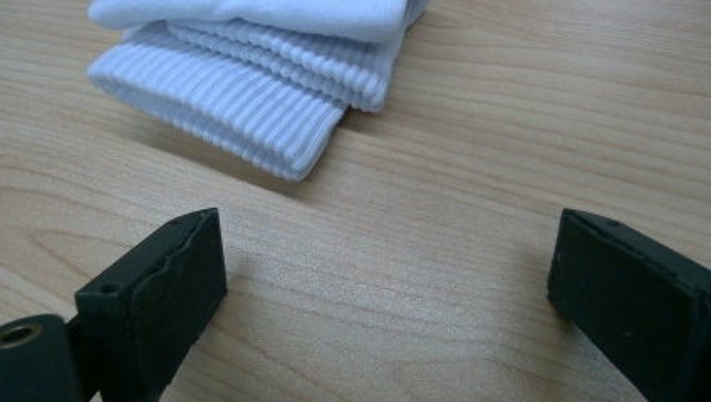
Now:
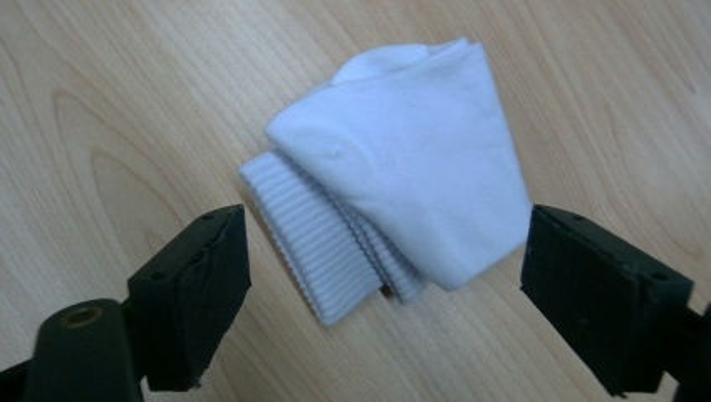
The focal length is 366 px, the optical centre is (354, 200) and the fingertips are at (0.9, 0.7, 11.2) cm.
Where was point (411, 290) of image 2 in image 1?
[370, 78]
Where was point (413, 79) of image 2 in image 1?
out of view
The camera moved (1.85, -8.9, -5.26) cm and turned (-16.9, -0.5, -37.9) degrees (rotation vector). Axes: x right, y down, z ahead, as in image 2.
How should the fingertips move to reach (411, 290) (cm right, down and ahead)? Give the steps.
In image 1: (370, 78)
Lens distortion: small
Corrected for the turn = (370, 78) rotated by (16.9, 0.5, 37.9) degrees = (496, -6)
Shift in y = -6 - 290 = -296 px
Pixels from centre = -6 - 200 = -206 px
Depth = (focal length * move down - pixels from centre * move ahead) / shift = (366 * (-8.9) - (-206) * (-5.26)) / (-296) = (-3257.4 - 1083.56) / (-296) = -4340.96 / (-296) = 14.7 cm
Right of the camera = (x - centre x) * depth / focal length = (411 - 354) * 14.7 / 366 = 2.3 cm
Down from the camera = (y - centre y) * depth / focal length = (290 - 200) * 14.7 / 366 = 3.6 cm
From the fingertips = (right, down, depth) - fingertips = (2.3, 3.6, 14.7) - (0.9, 0.7, 11.2) = (1.4, 2.9, 3.5) cm
Between the fingers? no
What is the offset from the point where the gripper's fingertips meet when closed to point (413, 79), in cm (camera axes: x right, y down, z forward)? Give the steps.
In image 1: out of view, so can't triangulate
Depth by eye: about 14.3 cm
Right of the camera = (x - centre x) * depth / focal length = (413 - 354) * 14.3 / 366 = 2.3 cm
Down from the camera = (y - centre y) * depth / focal length = (79 - 200) * 14.3 / 366 = -4.7 cm
From the fingertips = (right, down, depth) - fingertips = (2.3, -4.7, 14.3) - (0.9, 0.7, 11.2) = (1.4, -5.4, 3.1) cm
Between the fingers? no
